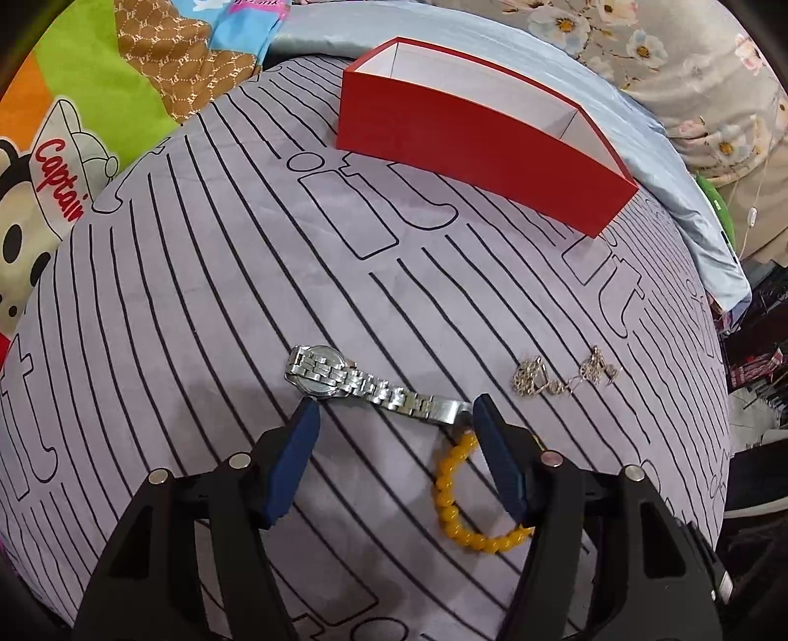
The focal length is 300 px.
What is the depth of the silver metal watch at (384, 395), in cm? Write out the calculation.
Real size ≈ 7.8 cm
Opposite edges: (288, 360), (456, 421)
Size in pixels = √((456 − 288)² + (421 − 360)²) = 179 px
Depth = focal length × real size ÷ size in pixels = 300 × 7.8 ÷ 179 = 13.1 cm
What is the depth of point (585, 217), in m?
0.20
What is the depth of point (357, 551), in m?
0.10
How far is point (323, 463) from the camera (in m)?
0.11
